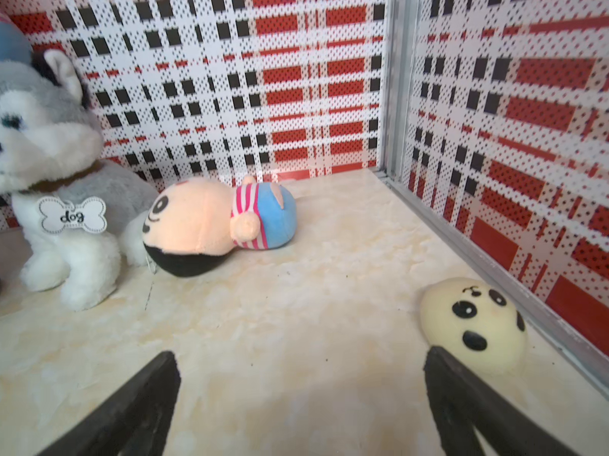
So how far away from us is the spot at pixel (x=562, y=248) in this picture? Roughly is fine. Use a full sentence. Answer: From where the picture was taken, the spot at pixel (x=562, y=248) is about 27 cm away.
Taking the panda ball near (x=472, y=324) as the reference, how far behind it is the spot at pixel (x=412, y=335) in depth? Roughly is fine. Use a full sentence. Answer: Relative to the panda ball near (x=472, y=324), the spot at pixel (x=412, y=335) is further back by 4 cm.
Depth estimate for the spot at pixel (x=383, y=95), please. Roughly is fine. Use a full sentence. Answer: By my estimate, the spot at pixel (x=383, y=95) is 51 cm from the camera.
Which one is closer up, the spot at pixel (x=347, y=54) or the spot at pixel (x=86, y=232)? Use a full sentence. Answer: Comparing the spot at pixel (x=347, y=54) and the spot at pixel (x=86, y=232), the smaller distance from the camera belongs to the spot at pixel (x=86, y=232).
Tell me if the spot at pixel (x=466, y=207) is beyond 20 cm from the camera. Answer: yes
